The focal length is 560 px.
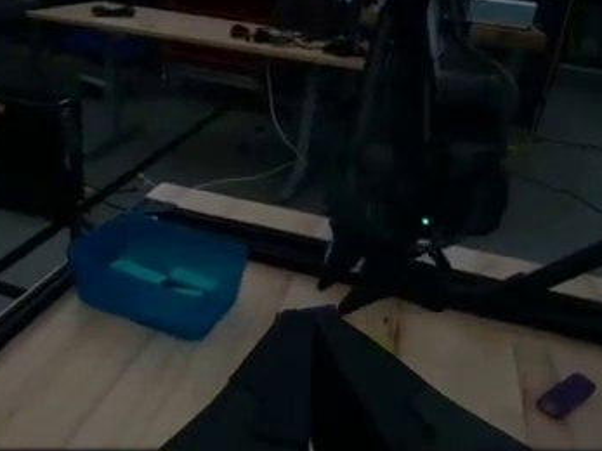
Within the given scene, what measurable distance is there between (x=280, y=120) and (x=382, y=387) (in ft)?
10.998

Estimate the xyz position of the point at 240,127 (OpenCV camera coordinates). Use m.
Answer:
(-0.426, -0.675, 3.883)

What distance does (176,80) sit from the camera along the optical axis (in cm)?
428.6

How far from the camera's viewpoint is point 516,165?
12.624 feet

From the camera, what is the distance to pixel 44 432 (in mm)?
471

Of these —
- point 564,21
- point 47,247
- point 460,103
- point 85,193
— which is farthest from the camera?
point 564,21

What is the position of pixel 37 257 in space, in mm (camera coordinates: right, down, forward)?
(-1064, 129, 2183)

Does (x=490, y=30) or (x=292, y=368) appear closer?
(x=292, y=368)

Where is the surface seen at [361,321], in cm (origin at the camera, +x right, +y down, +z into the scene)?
(7.2, 11.7, 68.8)

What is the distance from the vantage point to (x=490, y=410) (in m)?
0.580

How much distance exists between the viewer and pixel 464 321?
2.345 feet

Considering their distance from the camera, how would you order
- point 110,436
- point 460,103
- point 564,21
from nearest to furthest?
point 110,436 < point 460,103 < point 564,21

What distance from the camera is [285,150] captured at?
3601mm

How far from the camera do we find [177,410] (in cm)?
51.9

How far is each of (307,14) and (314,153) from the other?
767 mm

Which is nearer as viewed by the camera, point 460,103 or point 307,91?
point 460,103

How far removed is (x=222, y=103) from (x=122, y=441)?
393.5cm

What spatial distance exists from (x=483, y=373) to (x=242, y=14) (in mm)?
3491

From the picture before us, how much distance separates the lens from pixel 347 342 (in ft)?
0.295

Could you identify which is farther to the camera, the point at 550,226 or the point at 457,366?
the point at 550,226

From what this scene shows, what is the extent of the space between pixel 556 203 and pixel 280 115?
168.1cm

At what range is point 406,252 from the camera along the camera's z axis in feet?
1.873

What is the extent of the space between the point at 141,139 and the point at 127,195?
2.640 ft
